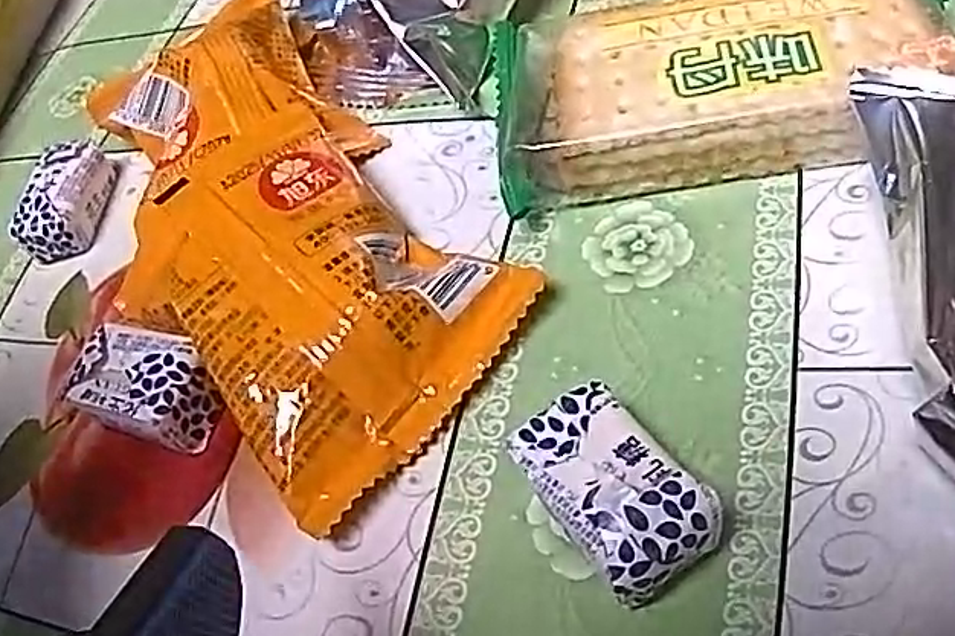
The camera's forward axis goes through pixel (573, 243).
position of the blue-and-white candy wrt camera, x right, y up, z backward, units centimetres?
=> (0.2, -3.2, -13.8)
